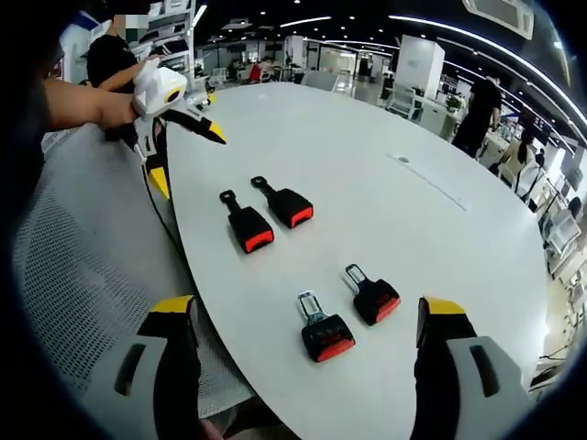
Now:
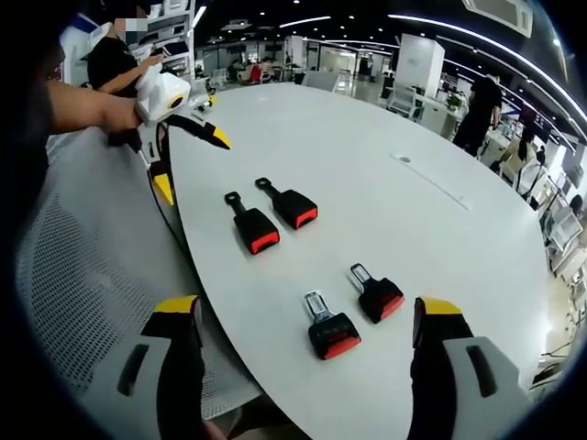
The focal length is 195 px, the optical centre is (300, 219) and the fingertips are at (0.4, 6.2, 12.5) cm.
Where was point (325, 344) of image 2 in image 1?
[318, 346]
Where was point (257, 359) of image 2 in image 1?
[250, 360]
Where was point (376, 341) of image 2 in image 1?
[371, 344]
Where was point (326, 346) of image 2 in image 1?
[320, 348]
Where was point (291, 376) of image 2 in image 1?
[284, 378]
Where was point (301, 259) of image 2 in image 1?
[295, 259]
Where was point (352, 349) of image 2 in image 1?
[346, 352]
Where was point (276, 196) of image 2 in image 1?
[271, 195]
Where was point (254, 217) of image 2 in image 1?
[249, 216]
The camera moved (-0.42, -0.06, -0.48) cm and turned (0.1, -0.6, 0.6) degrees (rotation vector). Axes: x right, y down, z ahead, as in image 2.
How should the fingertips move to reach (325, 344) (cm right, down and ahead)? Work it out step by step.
In image 1: (318, 346)
Lens distortion: too large to triangulate
Depth by eye ~ 18.2 cm
Right of the camera ~ 2.8 cm
Down from the camera ~ 13.8 cm
From the fingertips = (right, down, depth) - fingertips = (2.8, 13.8, 18.2) - (0.4, 6.2, 12.5) = (2.4, 7.6, 5.7) cm
Between the fingers? no
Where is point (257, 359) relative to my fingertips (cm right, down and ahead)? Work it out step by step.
In image 1: (250, 360)
Lens distortion: too large to triangulate
Depth by eye ~ 17.8 cm
Right of the camera ~ -5.0 cm
Down from the camera ~ 16.2 cm
From the fingertips = (right, down, depth) - fingertips = (-5.0, 16.2, 17.8) - (0.4, 6.2, 12.5) = (-5.4, 10.0, 5.3) cm
Between the fingers? no
